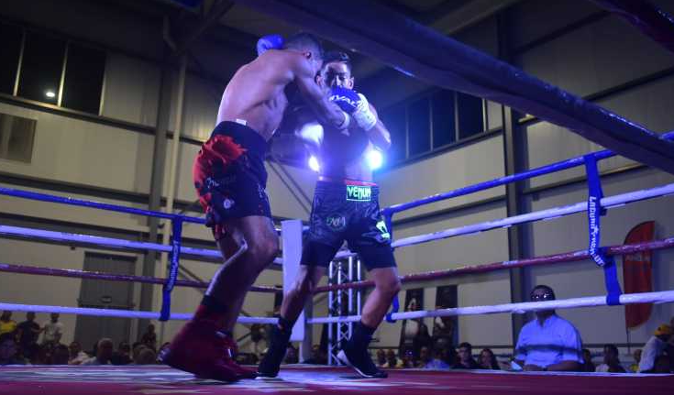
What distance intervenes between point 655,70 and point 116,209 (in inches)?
271

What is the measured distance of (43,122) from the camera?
891 cm

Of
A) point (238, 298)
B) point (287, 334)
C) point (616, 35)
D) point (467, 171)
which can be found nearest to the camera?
point (238, 298)

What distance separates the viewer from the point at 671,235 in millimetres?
6942

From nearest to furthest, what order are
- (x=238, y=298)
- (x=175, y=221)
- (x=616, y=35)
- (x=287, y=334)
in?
(x=238, y=298) < (x=287, y=334) < (x=175, y=221) < (x=616, y=35)

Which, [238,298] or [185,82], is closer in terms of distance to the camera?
[238,298]

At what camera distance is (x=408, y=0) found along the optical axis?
9099 mm

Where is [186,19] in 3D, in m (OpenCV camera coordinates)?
(-2.66, -3.15, 10.07)

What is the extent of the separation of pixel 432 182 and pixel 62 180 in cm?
612

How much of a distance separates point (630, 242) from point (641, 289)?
59 centimetres

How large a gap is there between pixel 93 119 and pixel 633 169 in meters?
8.13

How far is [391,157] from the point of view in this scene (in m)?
11.1

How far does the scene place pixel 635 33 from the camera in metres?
7.45

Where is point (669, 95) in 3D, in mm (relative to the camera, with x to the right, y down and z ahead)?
(4166, -1274, 7110)

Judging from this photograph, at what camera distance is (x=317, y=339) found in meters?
11.0

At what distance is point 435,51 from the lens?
66 centimetres

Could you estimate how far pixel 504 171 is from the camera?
8.76 meters

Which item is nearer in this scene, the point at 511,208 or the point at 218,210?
the point at 218,210

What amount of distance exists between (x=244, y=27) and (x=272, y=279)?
4.74 metres

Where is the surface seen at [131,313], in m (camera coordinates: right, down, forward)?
(-1.12, 0.63, 3.09)

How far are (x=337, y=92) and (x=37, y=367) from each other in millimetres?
1934

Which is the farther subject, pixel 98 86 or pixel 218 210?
pixel 98 86

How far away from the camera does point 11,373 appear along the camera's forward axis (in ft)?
6.37
